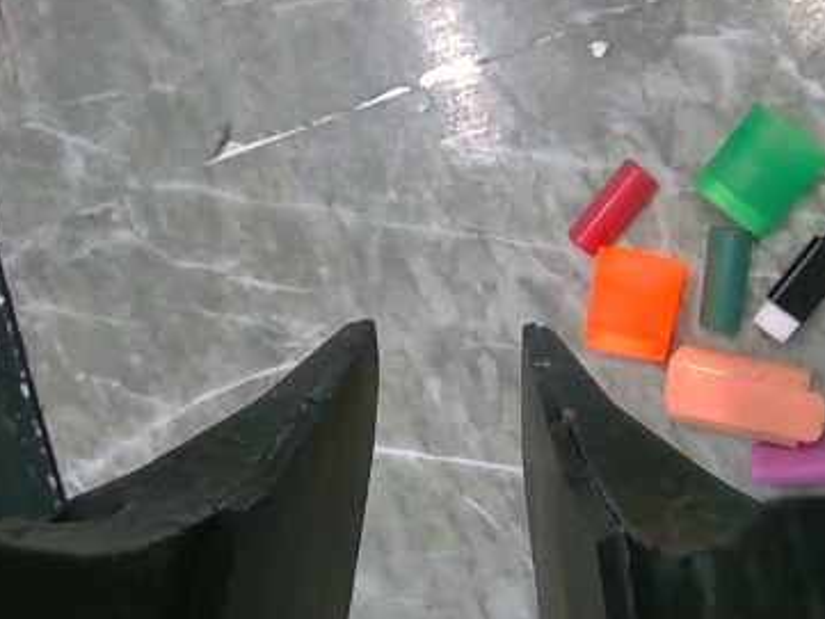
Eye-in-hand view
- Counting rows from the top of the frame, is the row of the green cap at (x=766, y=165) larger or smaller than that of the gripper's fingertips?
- The row number is smaller for the green cap at (x=766, y=165).
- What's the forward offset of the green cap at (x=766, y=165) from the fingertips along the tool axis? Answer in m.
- 0.098 m ahead.
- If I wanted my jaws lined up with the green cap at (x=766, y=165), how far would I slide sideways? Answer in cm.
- Probably 8.7 cm right.
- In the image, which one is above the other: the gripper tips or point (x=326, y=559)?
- In the image, the gripper tips are above point (x=326, y=559).
